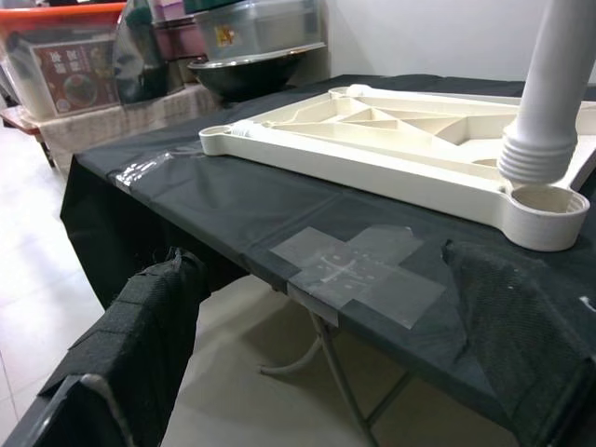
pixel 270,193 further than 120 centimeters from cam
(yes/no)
no

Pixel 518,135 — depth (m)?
0.312 meters

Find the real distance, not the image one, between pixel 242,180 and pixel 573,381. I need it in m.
0.493 meters

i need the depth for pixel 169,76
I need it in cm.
130.8 centimeters

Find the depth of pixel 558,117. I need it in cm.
29.0 centimeters

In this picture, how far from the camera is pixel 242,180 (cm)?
52.9 centimeters

